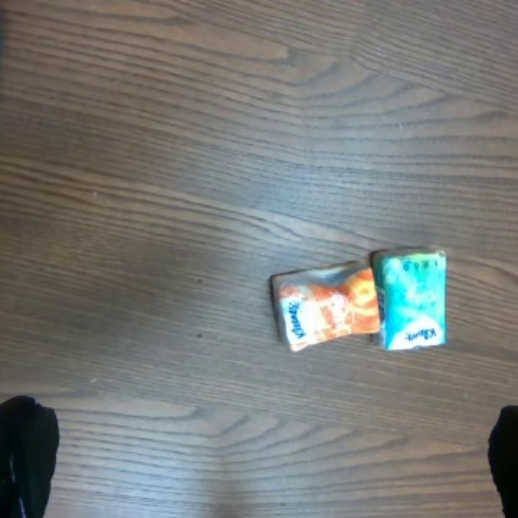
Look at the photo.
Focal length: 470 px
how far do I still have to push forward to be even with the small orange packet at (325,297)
About 8.8in
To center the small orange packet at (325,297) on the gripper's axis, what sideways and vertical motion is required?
1.6in right; 4.0in down
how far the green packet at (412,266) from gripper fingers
About 10.9in
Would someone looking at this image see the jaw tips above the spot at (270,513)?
Yes
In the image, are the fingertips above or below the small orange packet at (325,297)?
Below
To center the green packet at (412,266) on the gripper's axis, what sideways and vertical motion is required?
4.2in right; 3.4in down
